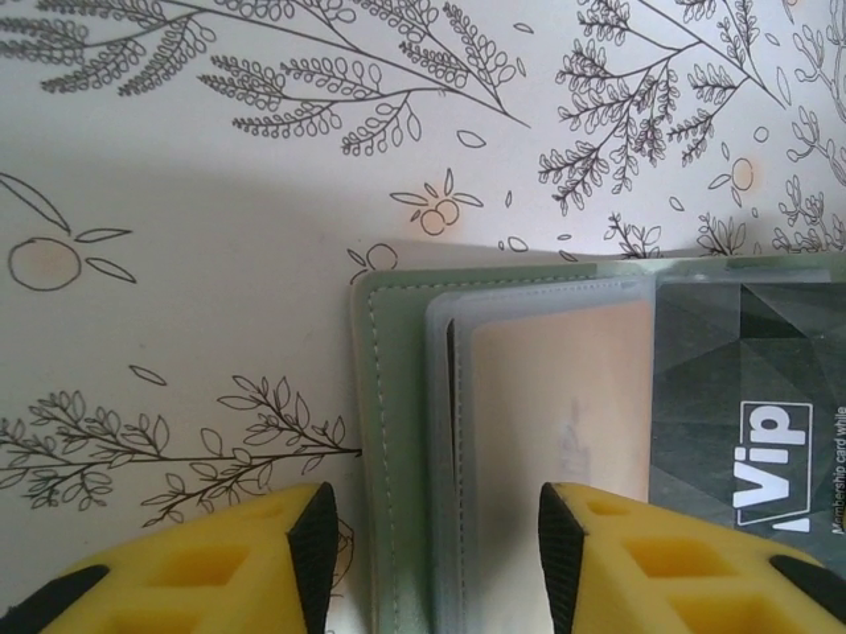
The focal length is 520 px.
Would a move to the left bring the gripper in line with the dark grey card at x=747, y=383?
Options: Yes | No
No
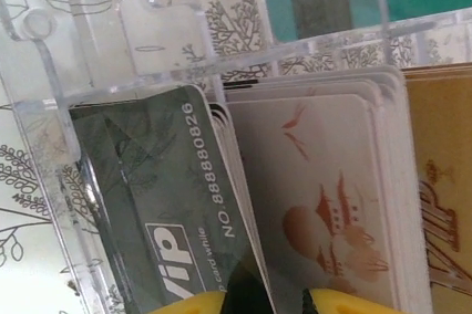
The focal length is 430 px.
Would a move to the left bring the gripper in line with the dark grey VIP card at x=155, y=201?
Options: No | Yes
Yes
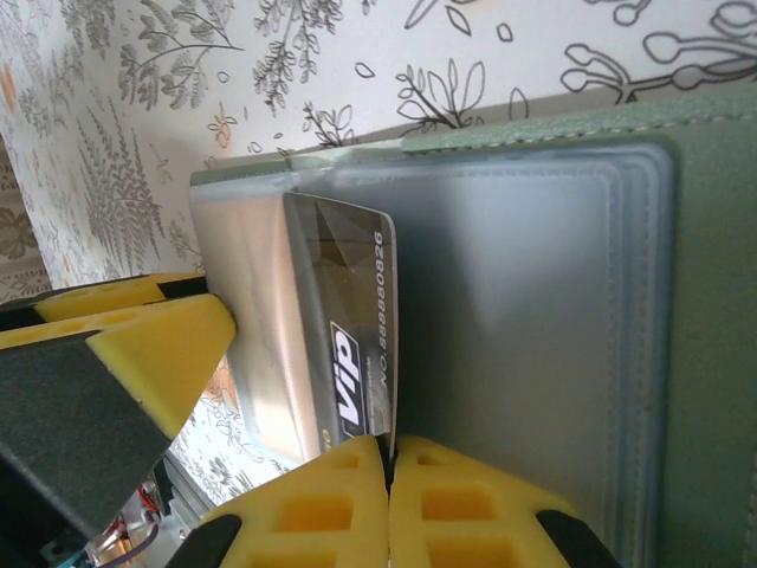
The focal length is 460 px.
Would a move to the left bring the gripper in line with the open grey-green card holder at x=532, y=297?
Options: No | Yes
No
